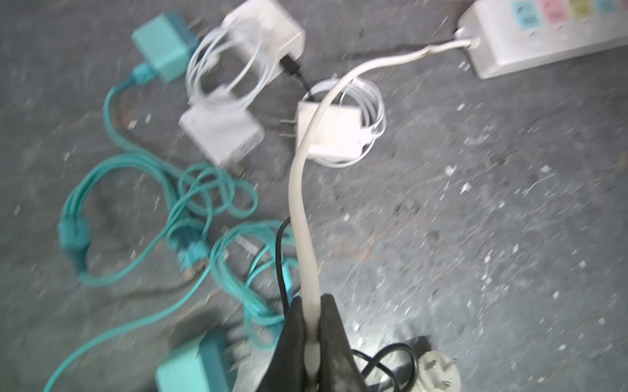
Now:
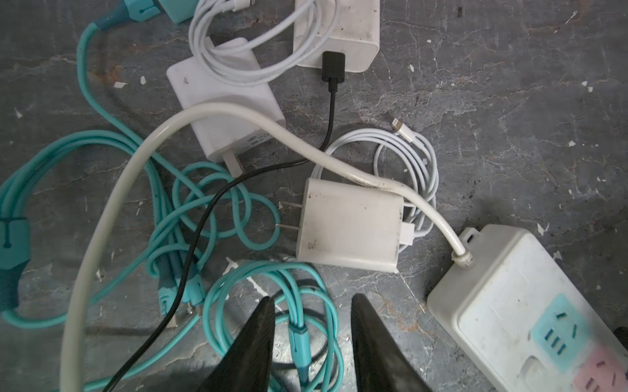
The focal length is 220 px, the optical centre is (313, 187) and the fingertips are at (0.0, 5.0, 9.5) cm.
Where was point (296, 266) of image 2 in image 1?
[272, 222]
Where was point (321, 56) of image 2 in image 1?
[278, 66]
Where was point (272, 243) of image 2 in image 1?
[254, 209]
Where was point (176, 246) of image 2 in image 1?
[186, 221]
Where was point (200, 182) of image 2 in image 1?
[198, 177]
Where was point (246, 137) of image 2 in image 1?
[240, 146]
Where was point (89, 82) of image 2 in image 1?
[111, 126]
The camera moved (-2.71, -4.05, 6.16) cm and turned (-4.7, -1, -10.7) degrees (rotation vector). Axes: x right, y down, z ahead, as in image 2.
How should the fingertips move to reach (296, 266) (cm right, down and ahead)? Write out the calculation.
In image 1: (272, 222)
Lens distortion: small
Corrected for the turn = (272, 222) rotated by (4.7, 1, 10.7) degrees = (272, 196)
Disparity in y = 196 − 266 = -70 px
Pixels from centre = 196 − 187 = 9 px
Depth = (focal length × move down − pixels from centre × move ahead) / disparity = (220 × (-4.05) − 9 × 6.16) / (-70) = (-891 − 55.44) / (-70) = -946.44 / (-70) = 13.5 cm
Right of the camera ≈ -1.1 cm
Down from the camera ≈ 4.6 cm
Offset = (right, down, depth) − fingertips = (-1.1, 4.6, 13.5) − (0.0, 5.0, 9.5) = (-1.1, -0.4, 4.0) cm
Between the fingers? no
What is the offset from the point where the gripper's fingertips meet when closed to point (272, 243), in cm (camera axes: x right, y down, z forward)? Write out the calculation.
In image 1: (254, 209)
Lens distortion: small
Corrected for the turn = (254, 209) rotated by (4.7, 1, 10.7) degrees = (257, 180)
Disparity in y = 180 − 243 = -63 px
Pixels from centre = 180 − 187 = -7 px
Depth = (focal length × move down − pixels from centre × move ahead) / disparity = (220 × (-4.05) − (-7) × 6.16) / (-63) = (-891 − (-43.12)) / (-63) = -847.88 / (-63) = 13.5 cm
Right of the camera ≈ -2.5 cm
Down from the camera ≈ 3.2 cm
Offset = (right, down, depth) − fingertips = (-2.5, 3.2, 13.5) − (0.0, 5.0, 9.5) = (-2.5, -1.8, 4.0) cm
Between the fingers? no
